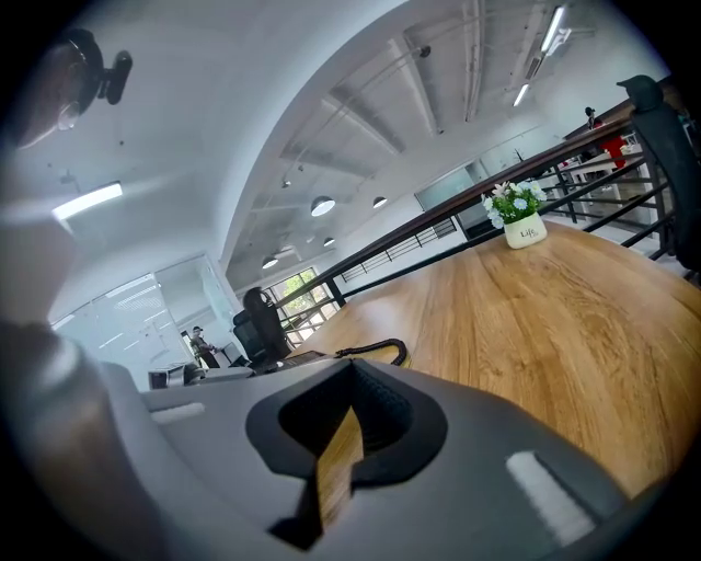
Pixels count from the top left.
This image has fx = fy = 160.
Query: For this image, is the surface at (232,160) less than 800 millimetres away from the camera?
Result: no
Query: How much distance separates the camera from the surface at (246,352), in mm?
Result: 2059 millimetres
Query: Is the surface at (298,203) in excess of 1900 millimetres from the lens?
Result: yes
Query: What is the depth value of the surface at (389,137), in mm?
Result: 3835 millimetres
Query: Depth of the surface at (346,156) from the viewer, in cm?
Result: 388.9 centimetres
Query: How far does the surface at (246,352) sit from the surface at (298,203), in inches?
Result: 162.4 inches
